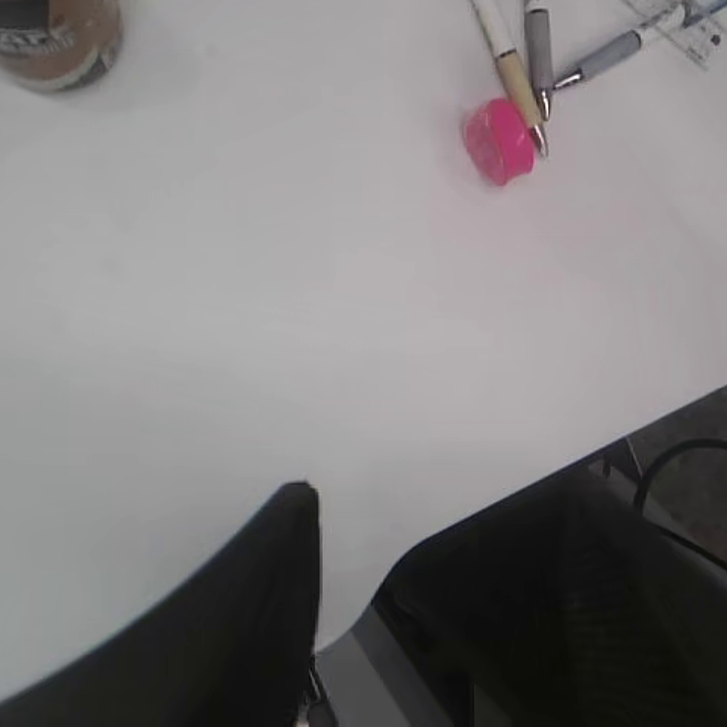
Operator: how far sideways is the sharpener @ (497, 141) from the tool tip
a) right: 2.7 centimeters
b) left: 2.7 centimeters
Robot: a
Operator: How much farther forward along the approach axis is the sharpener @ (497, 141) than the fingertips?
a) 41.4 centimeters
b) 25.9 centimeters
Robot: b
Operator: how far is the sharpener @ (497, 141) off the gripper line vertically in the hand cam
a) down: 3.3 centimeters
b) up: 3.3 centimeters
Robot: b
